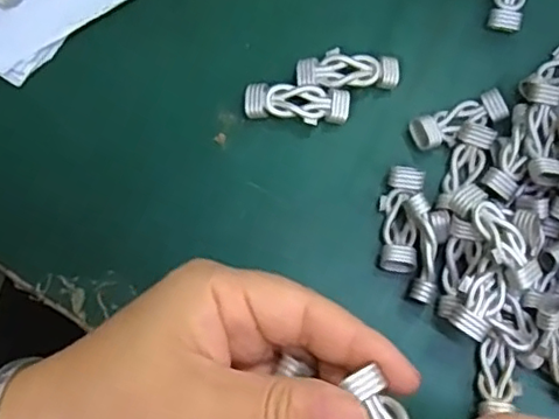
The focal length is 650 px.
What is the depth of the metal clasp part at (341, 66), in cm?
30.0
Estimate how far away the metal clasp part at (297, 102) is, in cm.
29.4
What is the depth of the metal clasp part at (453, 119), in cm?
29.3
